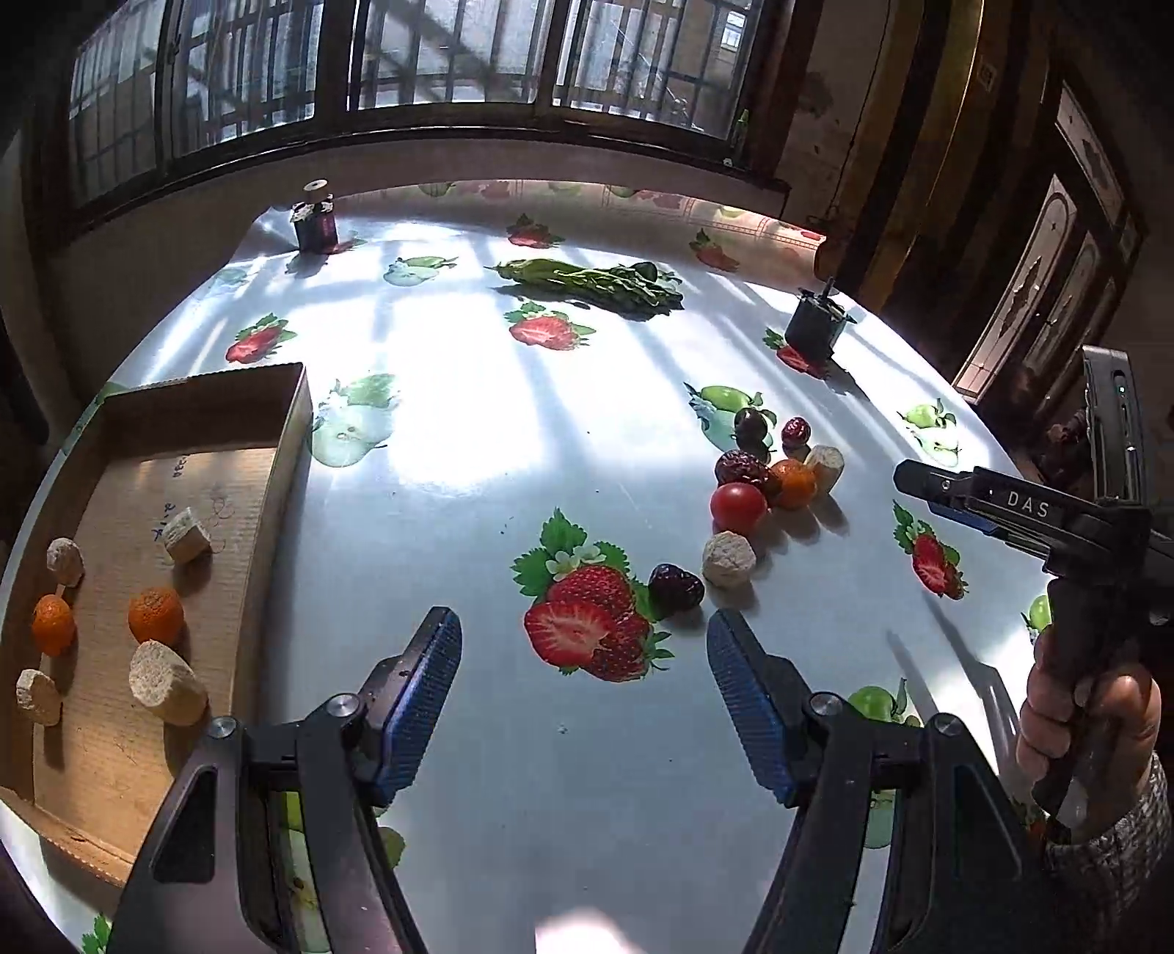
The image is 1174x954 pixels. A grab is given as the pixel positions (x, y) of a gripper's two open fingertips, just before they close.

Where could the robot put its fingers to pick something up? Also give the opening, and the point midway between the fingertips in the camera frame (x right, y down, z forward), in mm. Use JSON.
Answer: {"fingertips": [[621, 545], [722, 645]], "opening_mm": 72, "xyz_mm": [42, 49, 215]}

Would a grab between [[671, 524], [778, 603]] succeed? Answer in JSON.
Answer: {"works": true}

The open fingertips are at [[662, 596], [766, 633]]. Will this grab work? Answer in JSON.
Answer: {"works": false, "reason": "misses"}

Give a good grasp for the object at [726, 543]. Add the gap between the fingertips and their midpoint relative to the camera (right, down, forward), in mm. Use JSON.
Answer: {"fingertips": [[687, 539], [759, 593]], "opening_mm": 49, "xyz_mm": [74, 38, 230]}

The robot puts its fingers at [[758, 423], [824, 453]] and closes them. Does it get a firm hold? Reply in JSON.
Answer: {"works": true}

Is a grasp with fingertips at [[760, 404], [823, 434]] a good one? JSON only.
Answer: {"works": false, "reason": "misses"}

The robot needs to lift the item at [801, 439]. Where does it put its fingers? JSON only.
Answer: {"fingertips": [[768, 424], [815, 455]]}

